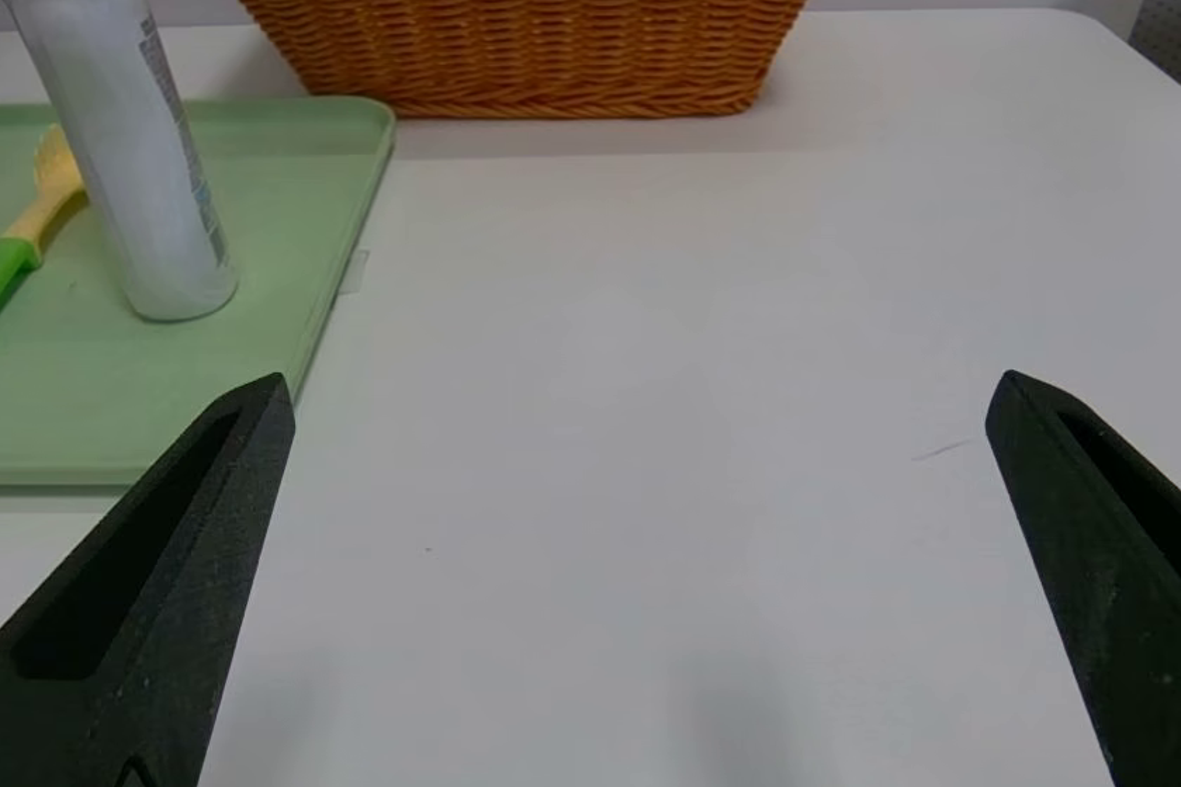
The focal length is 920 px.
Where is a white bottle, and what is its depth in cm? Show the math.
Position in the image: (85, 30)
Endpoints: (67, 132), (174, 90)
Span in the image = √((174 − 67)² + (132 − 90)²) = 115 px
True span ≈ 3.5 cm
Depth = focal length × true span / span in the image = 920 × 3.5 / 115 = 28.0 cm
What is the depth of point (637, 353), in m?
0.310
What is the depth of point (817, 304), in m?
0.328
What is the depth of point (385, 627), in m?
0.229
